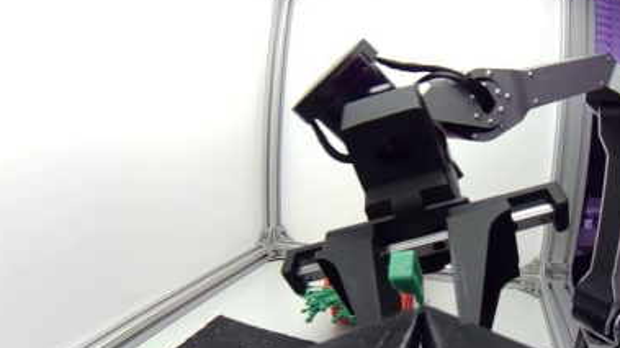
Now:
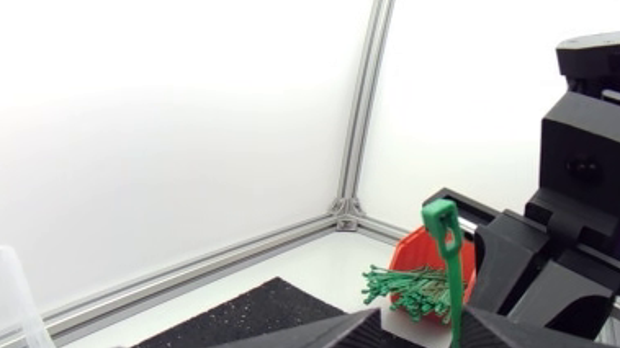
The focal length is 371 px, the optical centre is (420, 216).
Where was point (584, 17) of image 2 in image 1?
[476, 10]
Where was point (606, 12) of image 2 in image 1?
[497, 1]
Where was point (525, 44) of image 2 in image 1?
[422, 46]
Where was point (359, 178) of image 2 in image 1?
[281, 206]
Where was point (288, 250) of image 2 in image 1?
[226, 288]
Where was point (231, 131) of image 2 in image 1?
[150, 177]
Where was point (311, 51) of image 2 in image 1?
[216, 86]
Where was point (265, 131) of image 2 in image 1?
[183, 172]
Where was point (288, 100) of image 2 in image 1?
[201, 138]
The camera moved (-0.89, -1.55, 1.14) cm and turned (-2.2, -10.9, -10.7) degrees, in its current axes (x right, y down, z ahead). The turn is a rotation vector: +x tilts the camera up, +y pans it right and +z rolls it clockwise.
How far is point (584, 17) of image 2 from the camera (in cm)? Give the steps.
Same point in image 1: (476, 10)
Lens distortion: too large to triangulate
Depth by eye ≈ 69.3 cm
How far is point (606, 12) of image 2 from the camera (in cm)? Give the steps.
Same point in image 1: (497, 1)
Lens distortion: too large to triangulate
Depth by eye ≈ 67.0 cm
